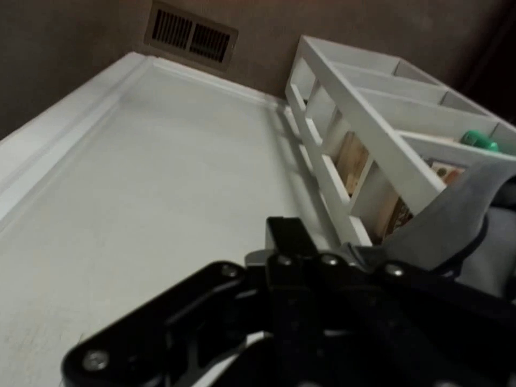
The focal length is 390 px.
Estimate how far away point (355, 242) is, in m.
0.584
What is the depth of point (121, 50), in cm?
130.6
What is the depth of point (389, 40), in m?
1.267
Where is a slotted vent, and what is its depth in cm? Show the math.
Location: (183, 34)
Edge pixels: (149, 21), (231, 51)
Apparent span = sqrt((231 - 149)**2 + (51 - 21)**2) = 87 px
Physical span ~ 28.1 cm
Distance from the camera = focal length * physical span / apparent span = 390 * 28.1 / 87 = 126.0 cm
